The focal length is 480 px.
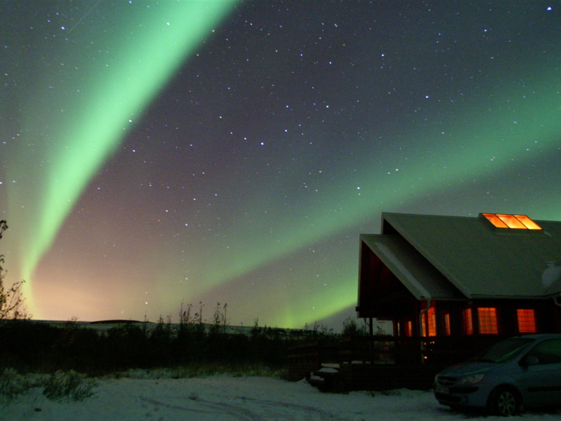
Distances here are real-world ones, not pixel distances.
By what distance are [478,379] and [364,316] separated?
50.0 feet

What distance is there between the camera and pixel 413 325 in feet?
74.3

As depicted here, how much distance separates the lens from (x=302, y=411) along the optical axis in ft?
34.5

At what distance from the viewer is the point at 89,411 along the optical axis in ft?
29.6

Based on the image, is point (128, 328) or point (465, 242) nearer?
point (465, 242)

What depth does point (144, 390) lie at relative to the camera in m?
14.5

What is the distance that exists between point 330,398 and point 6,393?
317 inches

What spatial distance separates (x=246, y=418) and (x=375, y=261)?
1453cm

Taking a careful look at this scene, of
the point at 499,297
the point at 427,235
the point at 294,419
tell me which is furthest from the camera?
the point at 427,235

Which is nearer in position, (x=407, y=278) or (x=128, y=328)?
(x=407, y=278)

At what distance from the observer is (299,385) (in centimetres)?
1767

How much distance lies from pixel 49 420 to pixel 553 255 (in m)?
19.9

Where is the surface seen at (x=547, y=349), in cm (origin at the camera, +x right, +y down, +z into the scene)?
(565, 294, 1014)

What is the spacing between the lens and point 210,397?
13.1 m

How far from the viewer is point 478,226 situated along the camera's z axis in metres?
22.8

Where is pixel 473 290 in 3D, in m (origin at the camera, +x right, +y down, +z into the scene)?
(6.62, 2.76, 16.47)

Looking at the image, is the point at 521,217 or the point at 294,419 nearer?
the point at 294,419

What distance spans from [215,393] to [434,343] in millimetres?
7528

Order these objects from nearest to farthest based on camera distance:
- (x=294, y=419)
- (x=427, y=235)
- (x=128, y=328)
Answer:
(x=294, y=419), (x=427, y=235), (x=128, y=328)

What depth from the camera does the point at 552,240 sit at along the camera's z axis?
72.3ft

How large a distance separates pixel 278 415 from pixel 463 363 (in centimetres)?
440

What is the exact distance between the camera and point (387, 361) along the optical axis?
29844mm

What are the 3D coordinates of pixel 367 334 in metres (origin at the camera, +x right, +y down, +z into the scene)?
(5.46, 7.72, 29.92)
